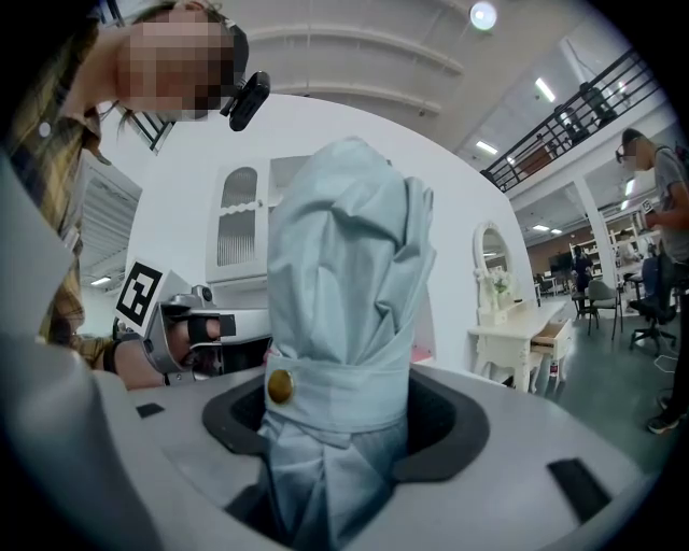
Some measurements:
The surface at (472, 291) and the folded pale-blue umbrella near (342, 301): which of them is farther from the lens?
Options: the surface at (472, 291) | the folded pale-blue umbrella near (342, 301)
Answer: the surface at (472, 291)
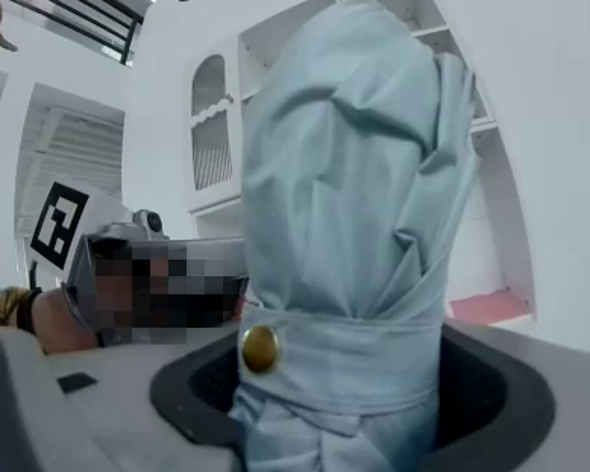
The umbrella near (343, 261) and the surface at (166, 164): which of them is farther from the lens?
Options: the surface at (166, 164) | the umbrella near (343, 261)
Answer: the surface at (166, 164)
